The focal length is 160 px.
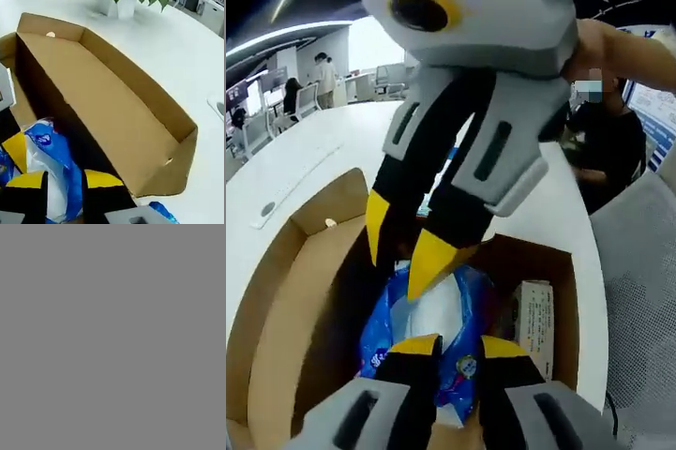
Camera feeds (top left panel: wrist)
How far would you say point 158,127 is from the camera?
22.6 centimetres

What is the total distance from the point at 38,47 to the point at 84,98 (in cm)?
12.2

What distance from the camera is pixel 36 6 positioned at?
52.3cm

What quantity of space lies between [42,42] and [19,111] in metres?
0.123

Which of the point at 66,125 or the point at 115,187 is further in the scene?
the point at 66,125

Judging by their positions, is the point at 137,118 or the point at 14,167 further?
the point at 137,118

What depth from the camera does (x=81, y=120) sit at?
0.140 meters

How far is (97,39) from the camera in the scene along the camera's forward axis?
302 millimetres

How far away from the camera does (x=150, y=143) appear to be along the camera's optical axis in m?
0.179

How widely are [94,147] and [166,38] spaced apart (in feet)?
1.518

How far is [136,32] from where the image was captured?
0.450m

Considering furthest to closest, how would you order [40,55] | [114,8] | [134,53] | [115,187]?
[114,8] → [134,53] → [40,55] → [115,187]

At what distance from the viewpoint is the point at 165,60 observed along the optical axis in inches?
14.95

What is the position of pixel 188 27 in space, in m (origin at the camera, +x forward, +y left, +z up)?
(0.587, -0.369, 0.347)

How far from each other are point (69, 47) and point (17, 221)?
0.284m

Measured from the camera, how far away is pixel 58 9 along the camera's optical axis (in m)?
0.506

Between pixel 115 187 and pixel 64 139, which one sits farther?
pixel 64 139

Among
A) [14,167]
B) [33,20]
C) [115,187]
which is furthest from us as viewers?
[33,20]

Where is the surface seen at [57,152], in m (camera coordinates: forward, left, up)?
(0.149, 0.052, -0.041)

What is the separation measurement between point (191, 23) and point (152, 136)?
73.6 cm

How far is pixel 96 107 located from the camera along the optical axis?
16.9 centimetres

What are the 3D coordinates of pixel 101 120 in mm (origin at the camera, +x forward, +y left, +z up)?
(158, 10, -8)
